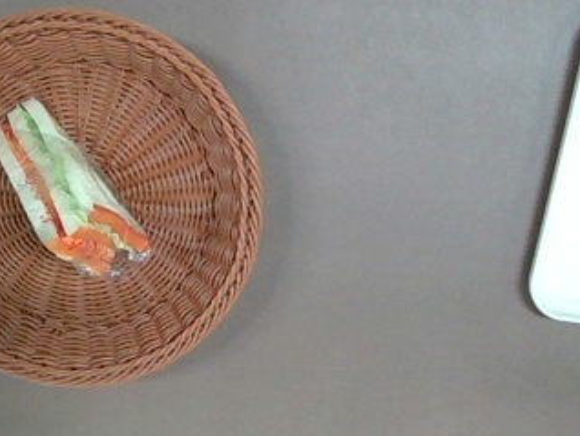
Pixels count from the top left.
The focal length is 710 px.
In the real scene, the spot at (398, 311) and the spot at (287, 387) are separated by 5 in, point to point.
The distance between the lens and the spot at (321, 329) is 25 in.
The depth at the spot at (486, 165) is 24 in.
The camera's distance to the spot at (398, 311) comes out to 25 in.
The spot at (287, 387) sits 25 in from the camera.
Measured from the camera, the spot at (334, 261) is 24 in away.
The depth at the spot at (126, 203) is 22 in.
